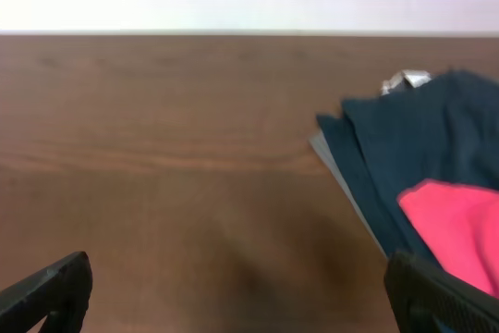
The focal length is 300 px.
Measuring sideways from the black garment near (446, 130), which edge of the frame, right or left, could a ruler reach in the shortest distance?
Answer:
right
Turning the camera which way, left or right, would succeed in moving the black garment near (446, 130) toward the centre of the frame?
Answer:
right
